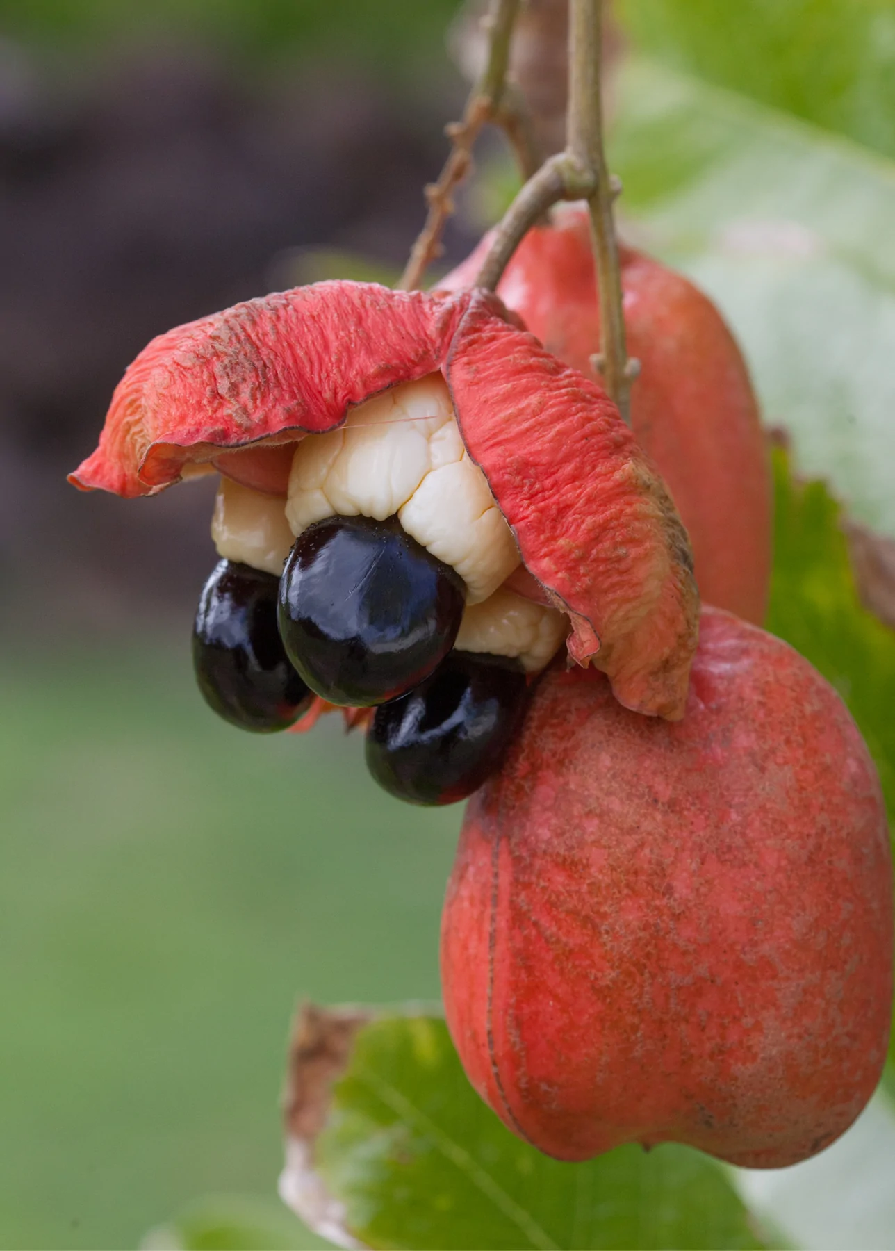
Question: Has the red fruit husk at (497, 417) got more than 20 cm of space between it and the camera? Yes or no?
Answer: Yes.

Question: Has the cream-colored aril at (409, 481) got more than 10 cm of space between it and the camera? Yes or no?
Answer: Yes.

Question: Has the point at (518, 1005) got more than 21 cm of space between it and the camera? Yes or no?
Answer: Yes.

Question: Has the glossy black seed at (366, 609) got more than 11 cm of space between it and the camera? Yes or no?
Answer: Yes.

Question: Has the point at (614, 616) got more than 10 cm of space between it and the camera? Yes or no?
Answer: Yes.

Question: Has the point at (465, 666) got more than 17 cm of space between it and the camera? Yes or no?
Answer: Yes.

